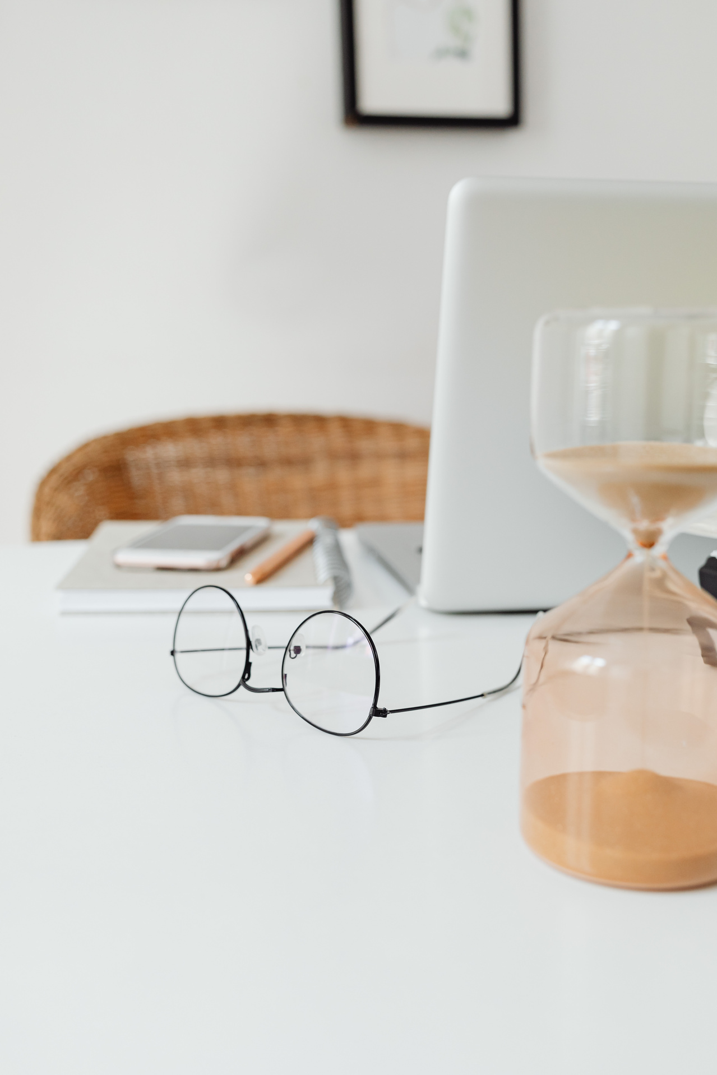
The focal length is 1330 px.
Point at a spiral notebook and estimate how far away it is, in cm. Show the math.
Location: (177, 584)
Edges: (65, 577), (332, 582)
Size in pixels = sqrt((332 - 65)^2 + (582 - 577)^2) = 267 px
Real size: about 14.6 cm
Distance = focal length * real size / size in pixels = 1330 * 14.6 / 267 = 72.7 cm
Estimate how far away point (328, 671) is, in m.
0.565
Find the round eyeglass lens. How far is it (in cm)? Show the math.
Location: (330, 673)
Edges: (320, 612), (341, 734)
Size in pixels = sqrt((341 - 320)^2 + (734 - 612)^2) = 124 px
Real size: about 5.3 cm
Distance = focal length * real size / size in pixels = 1330 * 5.3 / 124 = 56.8 cm
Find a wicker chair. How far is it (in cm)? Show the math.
Location: (239, 472)
Edges: (38, 488), (426, 459)
Size in pixels = sqrt((426 - 38)^2 + (488 - 459)^2) = 389 px
Real size: about 38.3 cm
Distance = focal length * real size / size in pixels = 1330 * 38.3 / 389 = 130.9 cm
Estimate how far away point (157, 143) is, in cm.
145.3
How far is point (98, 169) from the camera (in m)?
1.448
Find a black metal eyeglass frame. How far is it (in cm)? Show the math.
Location: (286, 655)
Edges: (173, 639), (508, 687)
Size in pixels = sqrt((508 - 173)^2 + (687 - 639)^2) = 338 px
Real size: about 14.1 cm
Distance = focal length * real size / size in pixels = 1330 * 14.1 / 338 = 55.5 cm
